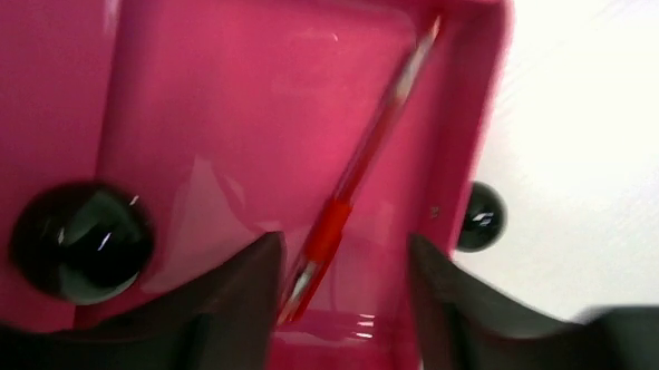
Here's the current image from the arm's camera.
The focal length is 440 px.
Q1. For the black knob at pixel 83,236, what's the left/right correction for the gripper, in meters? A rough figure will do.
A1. left by 0.06

